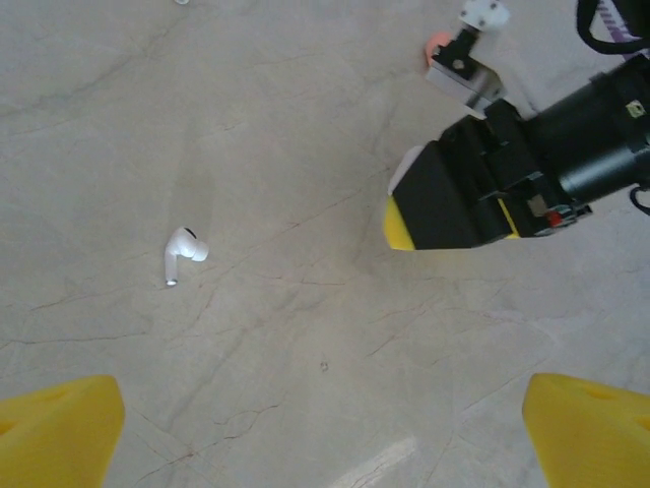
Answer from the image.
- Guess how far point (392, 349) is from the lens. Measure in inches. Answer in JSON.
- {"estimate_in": 10.7}
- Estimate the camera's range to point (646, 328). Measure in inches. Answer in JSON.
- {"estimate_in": 15.4}
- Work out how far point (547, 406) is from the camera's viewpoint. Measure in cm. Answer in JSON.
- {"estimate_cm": 8.7}
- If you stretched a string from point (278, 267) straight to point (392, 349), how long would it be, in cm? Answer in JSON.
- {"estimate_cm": 9.5}
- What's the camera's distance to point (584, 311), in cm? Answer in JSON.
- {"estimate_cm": 36.1}
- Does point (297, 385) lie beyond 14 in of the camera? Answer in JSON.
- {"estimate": false}
